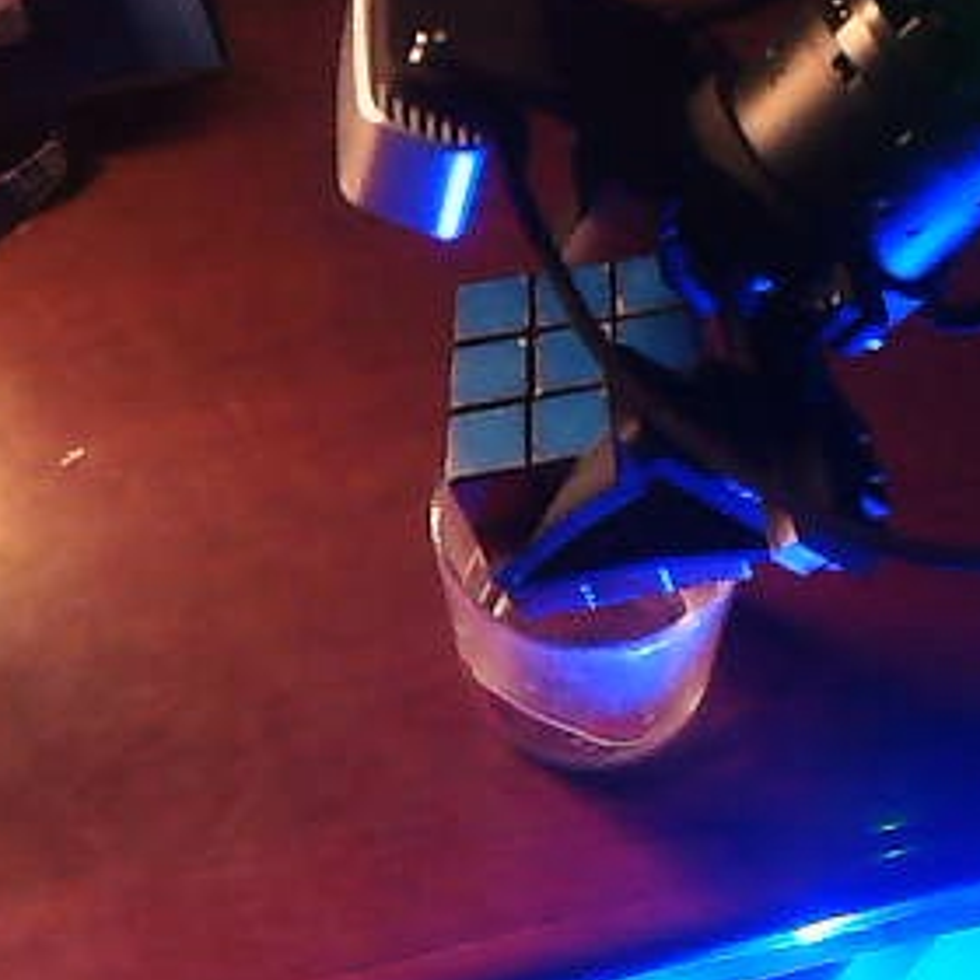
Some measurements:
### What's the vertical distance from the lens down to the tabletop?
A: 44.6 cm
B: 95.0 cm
A

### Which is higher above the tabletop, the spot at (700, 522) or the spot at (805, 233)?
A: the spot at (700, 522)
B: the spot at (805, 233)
B

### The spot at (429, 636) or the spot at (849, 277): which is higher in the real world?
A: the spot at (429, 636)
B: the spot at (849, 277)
B

